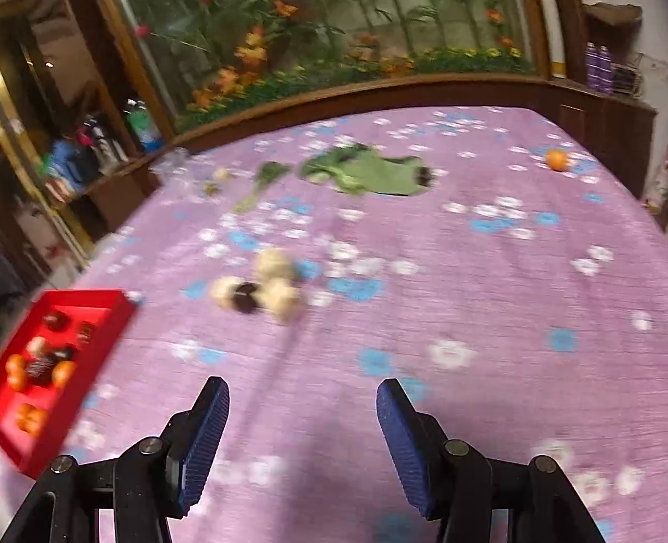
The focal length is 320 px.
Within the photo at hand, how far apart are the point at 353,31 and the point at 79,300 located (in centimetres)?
135.5

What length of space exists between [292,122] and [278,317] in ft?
4.062

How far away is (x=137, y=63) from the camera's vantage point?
1.077m

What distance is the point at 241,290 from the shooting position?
0.262 m

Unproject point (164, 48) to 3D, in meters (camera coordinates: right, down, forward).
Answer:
(-0.762, -1.109, 1.095)

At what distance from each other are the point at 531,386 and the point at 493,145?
0.404m

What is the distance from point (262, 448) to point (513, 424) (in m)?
0.155

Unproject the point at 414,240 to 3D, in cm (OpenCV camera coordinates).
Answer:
(7.7, -3.0, 29.6)

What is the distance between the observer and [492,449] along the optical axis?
0.470 ft

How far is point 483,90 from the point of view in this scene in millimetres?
1063

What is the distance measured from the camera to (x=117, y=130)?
4.344ft

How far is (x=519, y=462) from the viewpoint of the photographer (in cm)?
13.2

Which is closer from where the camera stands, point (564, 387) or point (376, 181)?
point (564, 387)

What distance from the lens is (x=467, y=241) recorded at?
0.280m

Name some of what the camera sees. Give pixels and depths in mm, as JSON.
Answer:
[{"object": "green leaves", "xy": [369, 174], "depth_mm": 398}]

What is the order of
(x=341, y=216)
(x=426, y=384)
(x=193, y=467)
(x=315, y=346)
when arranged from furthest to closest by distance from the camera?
(x=341, y=216) > (x=315, y=346) > (x=426, y=384) > (x=193, y=467)

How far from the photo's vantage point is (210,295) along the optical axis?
305mm
